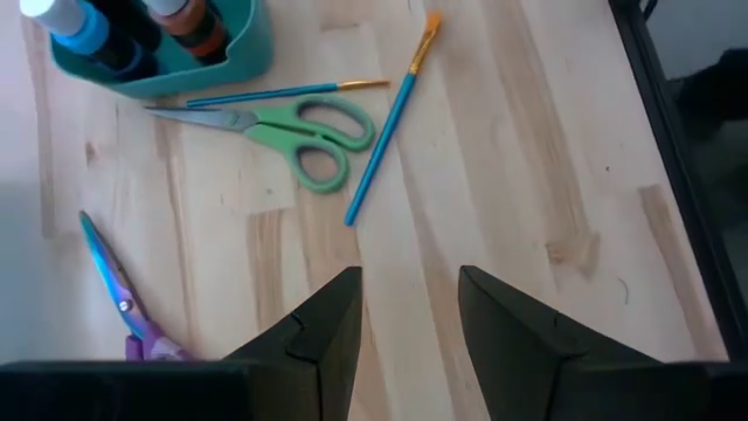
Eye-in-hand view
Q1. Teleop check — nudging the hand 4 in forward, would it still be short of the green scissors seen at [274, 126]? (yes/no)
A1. Yes

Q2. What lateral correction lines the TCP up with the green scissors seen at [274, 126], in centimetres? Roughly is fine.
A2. 9 cm to the left.

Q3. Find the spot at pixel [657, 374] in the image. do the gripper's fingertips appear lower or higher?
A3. The gripper's fingertips are higher in the image.

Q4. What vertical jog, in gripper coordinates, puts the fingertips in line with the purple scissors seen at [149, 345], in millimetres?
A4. Go 134 mm down.

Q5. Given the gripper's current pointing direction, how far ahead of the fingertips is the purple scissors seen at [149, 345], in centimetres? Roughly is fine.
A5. About 13 cm.

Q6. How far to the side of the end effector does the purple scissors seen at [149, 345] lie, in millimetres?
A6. Approximately 182 mm to the left.

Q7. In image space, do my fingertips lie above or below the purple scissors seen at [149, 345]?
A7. In the image, the fingertips are above the purple scissors seen at [149, 345].

